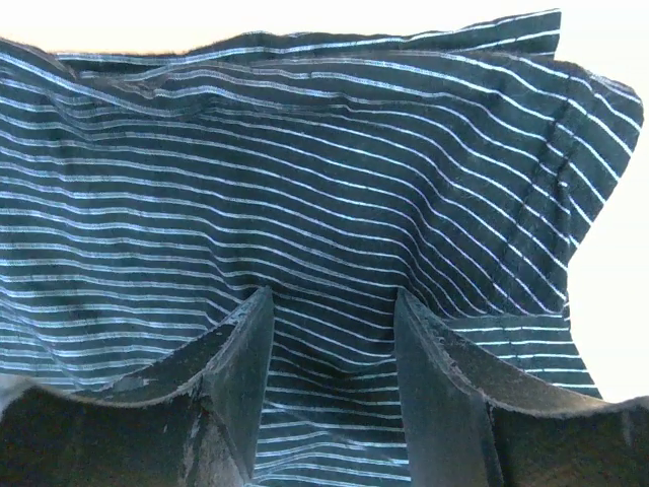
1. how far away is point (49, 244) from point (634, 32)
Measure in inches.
Approx. 7.2 inches
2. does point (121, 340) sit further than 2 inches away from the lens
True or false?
True
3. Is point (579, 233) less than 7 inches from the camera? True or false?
True
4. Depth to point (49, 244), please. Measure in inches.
Approx. 5.5 inches
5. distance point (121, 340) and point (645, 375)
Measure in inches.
Approx. 7.4 inches
